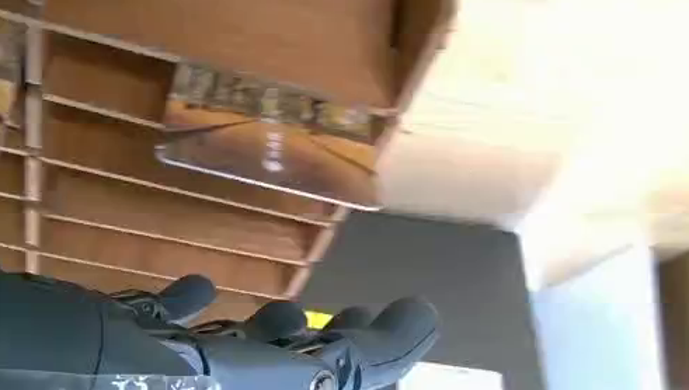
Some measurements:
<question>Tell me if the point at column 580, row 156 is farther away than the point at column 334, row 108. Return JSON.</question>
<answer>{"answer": true}</answer>
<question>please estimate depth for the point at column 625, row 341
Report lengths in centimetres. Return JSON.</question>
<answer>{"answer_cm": 50.9}</answer>
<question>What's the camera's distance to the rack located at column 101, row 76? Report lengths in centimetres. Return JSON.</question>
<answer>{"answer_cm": 17.0}</answer>
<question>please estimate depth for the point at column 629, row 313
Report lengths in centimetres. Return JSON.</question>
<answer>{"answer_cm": 50.9}</answer>
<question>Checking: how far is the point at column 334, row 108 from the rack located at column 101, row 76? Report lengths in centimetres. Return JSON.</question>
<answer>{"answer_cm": 6.9}</answer>
